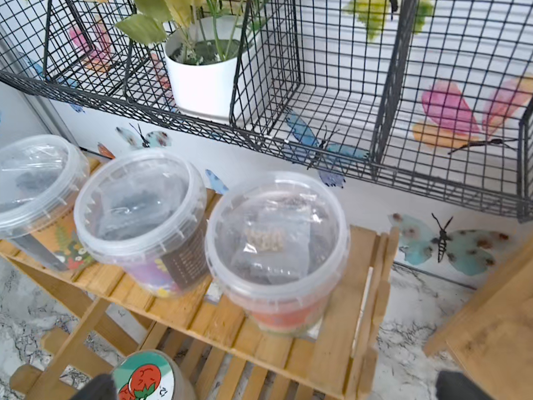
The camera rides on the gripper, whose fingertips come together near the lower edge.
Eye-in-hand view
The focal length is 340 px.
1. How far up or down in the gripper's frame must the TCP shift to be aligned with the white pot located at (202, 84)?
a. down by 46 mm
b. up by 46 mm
b. up by 46 mm
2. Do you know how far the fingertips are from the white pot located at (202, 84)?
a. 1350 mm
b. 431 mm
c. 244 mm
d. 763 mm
c. 244 mm
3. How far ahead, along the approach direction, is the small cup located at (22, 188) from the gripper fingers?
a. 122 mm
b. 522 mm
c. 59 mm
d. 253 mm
a. 122 mm
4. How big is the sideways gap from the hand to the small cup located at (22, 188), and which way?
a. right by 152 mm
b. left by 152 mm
b. left by 152 mm
